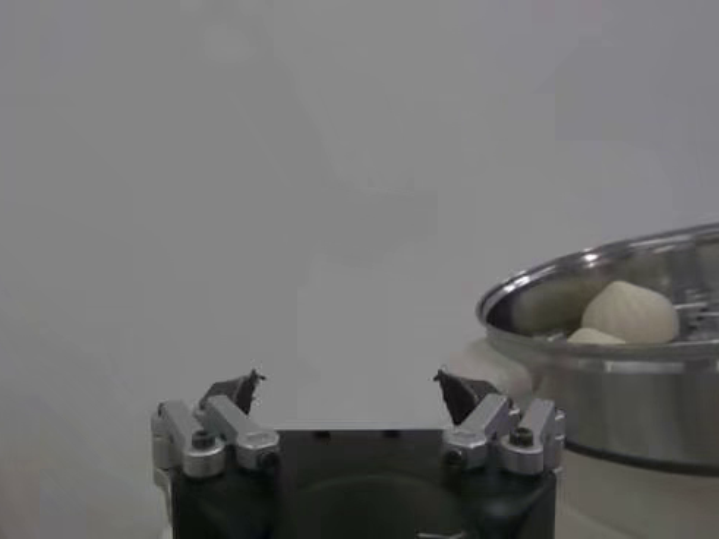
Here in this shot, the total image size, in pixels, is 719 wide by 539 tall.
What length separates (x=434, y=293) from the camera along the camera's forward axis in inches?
26.42

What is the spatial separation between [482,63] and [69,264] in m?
0.590

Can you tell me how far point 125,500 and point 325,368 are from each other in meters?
0.333

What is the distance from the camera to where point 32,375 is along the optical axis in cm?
59.3

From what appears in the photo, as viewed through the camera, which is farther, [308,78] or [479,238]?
[479,238]

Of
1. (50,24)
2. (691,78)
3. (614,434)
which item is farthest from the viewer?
(691,78)

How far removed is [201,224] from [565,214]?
49.2 centimetres

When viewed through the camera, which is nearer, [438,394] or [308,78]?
[308,78]

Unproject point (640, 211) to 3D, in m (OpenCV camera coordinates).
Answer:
(0.389, -0.080, 0.698)

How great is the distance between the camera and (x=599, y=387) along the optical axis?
11.28 inches

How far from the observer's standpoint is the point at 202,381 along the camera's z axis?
2.079 ft

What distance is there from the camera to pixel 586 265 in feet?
1.589

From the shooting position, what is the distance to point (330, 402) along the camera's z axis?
0.670 meters

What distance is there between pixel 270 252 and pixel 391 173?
19.0cm

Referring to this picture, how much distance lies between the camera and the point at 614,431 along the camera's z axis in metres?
0.289

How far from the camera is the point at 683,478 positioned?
275mm

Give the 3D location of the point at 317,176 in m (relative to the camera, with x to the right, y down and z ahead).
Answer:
(-0.056, -0.120, 0.624)

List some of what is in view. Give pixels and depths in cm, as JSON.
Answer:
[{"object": "bun", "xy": [628, 312], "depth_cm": 43.1}, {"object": "steamer wall", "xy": [643, 397], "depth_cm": 27.4}]
